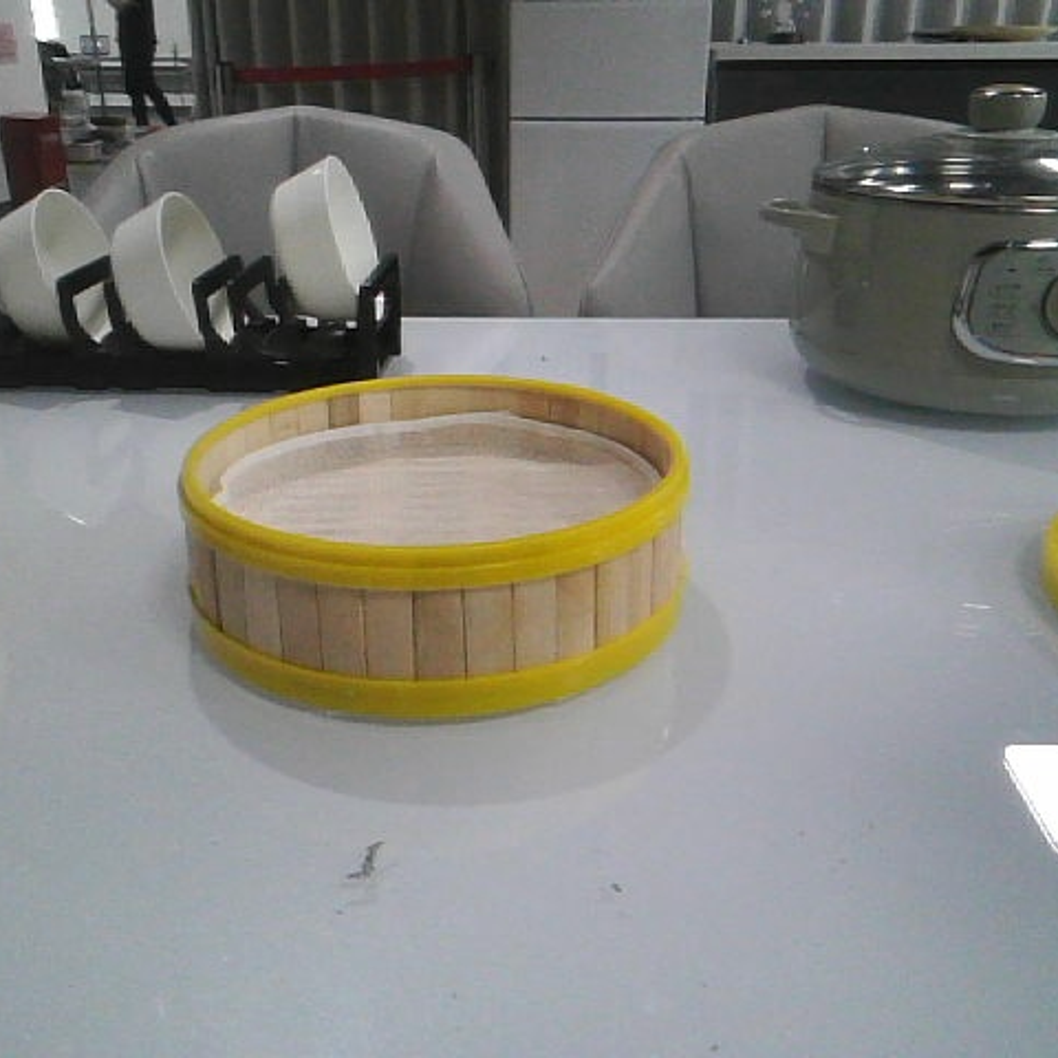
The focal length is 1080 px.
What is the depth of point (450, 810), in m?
0.362
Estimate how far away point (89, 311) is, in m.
0.854
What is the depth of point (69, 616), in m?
0.483
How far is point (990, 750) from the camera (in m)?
0.389
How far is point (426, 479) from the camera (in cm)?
54.8
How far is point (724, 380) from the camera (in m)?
0.792
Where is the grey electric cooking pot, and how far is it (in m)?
(1003, 267), 0.631 m
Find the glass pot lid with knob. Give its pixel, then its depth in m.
(1010, 153), 0.701 m
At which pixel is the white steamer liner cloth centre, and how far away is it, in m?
(397, 481), 0.543 m
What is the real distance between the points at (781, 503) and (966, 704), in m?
0.196
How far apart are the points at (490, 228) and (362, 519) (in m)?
0.600
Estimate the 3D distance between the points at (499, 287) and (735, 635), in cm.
60.2
